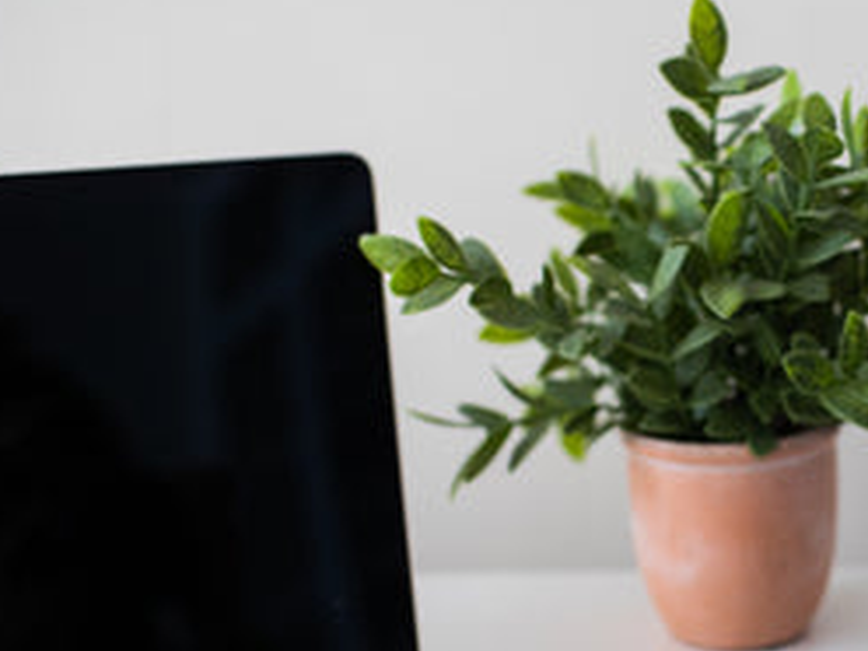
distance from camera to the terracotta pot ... 96.5cm
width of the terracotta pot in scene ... 8.4cm
